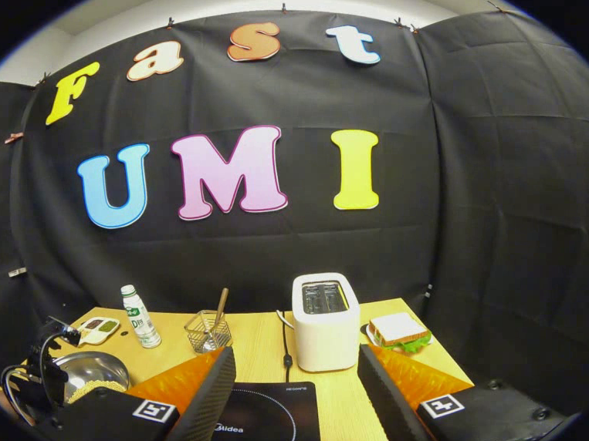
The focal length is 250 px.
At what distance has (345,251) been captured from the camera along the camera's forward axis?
0.84m

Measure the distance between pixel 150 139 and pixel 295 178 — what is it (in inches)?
21.31

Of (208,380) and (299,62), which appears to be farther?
(299,62)

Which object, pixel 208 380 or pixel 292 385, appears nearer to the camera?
pixel 208 380

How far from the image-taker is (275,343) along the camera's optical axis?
0.55 m

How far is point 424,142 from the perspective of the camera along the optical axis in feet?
2.77

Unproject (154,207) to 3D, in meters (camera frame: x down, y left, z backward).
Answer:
(-0.062, 0.484, -0.759)

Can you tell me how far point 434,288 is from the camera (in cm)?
86.4

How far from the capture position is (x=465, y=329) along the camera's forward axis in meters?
0.69

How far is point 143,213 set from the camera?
29.75 inches

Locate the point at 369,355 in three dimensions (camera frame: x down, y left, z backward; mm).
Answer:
(84, -42, -114)

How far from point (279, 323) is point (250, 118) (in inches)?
29.29

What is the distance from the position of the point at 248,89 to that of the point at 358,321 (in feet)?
2.83

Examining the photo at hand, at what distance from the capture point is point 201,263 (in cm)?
79.8

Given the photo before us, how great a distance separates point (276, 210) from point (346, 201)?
0.768 feet

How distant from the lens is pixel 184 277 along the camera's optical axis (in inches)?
31.39

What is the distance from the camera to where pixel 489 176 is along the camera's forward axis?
65.4cm

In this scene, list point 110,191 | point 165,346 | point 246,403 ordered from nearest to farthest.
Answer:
point 246,403 → point 165,346 → point 110,191

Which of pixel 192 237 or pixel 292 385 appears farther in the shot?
pixel 192 237

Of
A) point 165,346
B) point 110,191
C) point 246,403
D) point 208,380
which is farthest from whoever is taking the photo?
point 110,191

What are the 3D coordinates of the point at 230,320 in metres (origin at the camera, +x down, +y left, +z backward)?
(0.346, 0.199, -0.689)

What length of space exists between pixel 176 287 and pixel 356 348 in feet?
2.22

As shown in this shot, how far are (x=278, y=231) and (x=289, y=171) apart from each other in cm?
22.7
